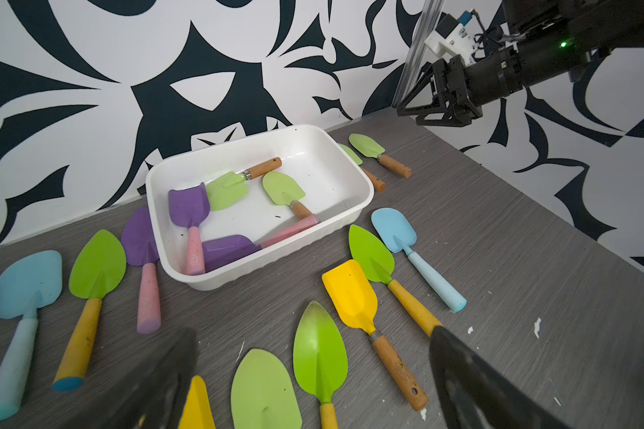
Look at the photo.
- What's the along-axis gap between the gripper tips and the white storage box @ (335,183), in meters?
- around 0.415 meters
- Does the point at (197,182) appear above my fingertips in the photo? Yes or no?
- yes
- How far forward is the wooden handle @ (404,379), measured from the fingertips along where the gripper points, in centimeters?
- around 11.0 centimeters
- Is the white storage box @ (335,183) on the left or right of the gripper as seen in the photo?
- right
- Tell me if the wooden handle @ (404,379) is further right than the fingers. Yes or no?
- yes
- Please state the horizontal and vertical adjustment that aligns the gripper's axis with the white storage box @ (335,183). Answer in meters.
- 0.059 meters right, then 0.103 meters down
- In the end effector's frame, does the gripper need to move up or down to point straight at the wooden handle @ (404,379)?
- down
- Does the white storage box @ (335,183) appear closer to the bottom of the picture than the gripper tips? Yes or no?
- no
